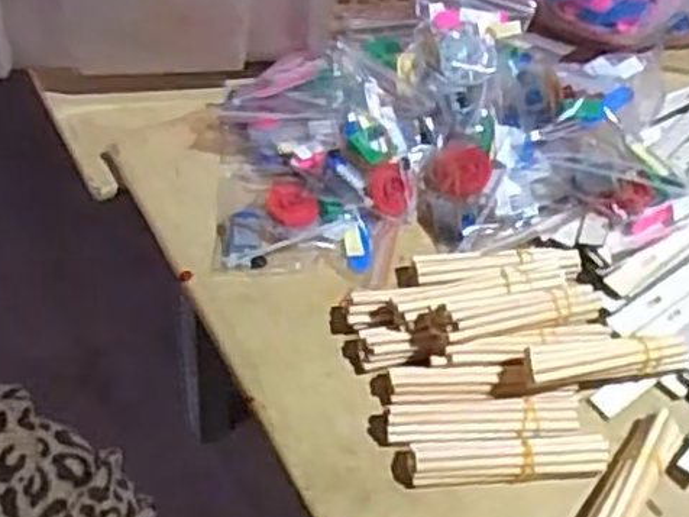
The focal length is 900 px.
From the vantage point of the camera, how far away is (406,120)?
59.0 cm

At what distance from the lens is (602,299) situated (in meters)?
0.54

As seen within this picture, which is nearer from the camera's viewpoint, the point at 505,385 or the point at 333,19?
the point at 505,385

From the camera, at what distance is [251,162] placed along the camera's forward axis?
585mm

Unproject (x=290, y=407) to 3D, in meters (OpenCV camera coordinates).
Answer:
(-0.029, 0.078, 0.490)

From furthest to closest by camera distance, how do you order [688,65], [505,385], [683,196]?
[688,65] > [683,196] > [505,385]

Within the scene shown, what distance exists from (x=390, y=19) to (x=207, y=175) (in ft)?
0.56

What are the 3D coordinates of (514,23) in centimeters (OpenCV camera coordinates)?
(11.7, -16.1, 60.9)

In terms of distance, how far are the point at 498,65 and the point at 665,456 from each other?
263mm

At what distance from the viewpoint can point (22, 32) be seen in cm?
60.2

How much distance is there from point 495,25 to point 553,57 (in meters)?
0.05

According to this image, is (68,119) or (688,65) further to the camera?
(688,65)

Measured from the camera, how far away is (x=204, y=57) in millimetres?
621

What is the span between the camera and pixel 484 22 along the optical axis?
602 millimetres

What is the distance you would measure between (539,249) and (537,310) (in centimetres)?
6.2

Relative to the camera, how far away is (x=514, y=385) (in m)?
0.50

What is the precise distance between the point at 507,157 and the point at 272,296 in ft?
0.56

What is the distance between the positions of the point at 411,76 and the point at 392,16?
0.06 m

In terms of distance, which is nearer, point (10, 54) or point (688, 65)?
point (10, 54)

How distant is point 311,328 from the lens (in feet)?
1.73

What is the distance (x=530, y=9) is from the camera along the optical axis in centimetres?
60.4

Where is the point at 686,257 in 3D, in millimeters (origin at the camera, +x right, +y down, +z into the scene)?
(207, -2, 556)

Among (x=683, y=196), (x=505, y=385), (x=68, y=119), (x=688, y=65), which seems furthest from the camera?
(x=688, y=65)
